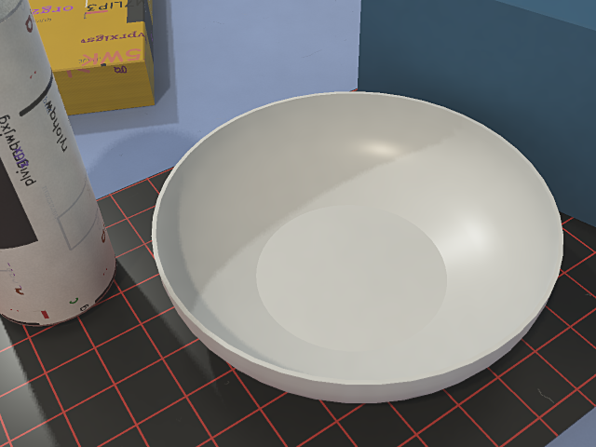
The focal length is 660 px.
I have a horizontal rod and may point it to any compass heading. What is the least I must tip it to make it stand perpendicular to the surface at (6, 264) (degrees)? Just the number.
0
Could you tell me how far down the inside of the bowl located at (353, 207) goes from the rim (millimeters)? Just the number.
39
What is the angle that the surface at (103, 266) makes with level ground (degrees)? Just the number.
90
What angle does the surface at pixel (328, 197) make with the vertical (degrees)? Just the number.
67
